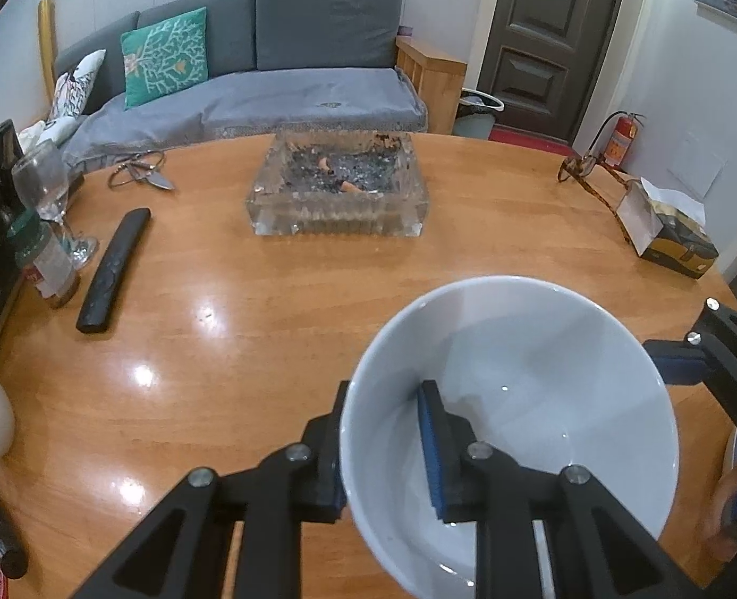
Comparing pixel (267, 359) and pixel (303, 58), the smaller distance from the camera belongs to pixel (267, 359).
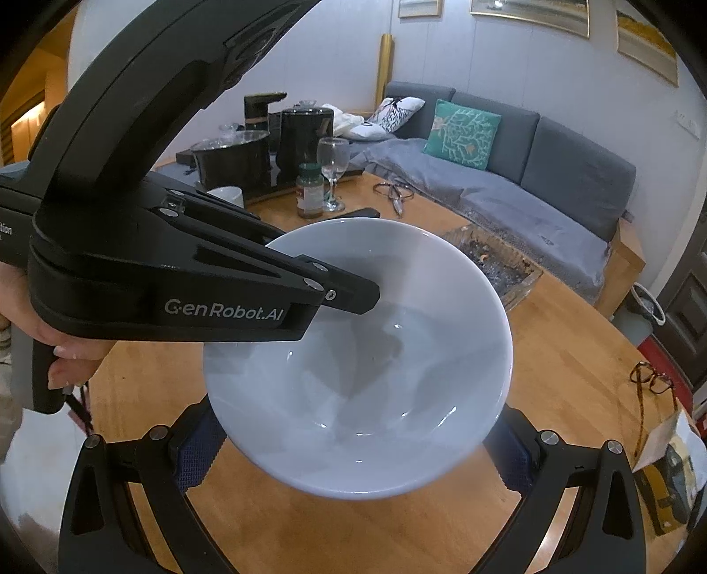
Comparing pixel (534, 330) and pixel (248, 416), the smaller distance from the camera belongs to pixel (248, 416).
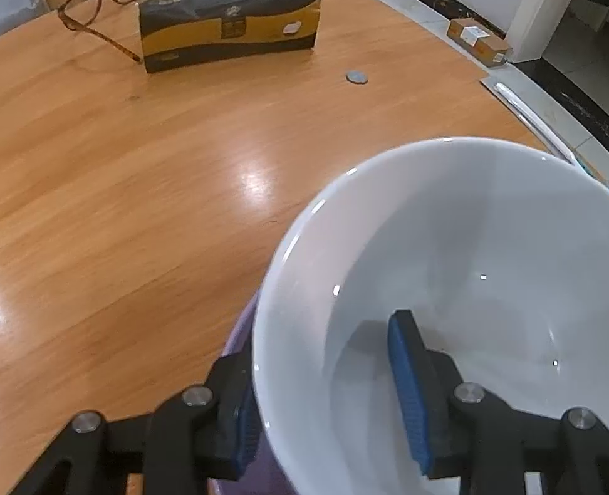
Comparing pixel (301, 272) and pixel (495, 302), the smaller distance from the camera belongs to pixel (301, 272).
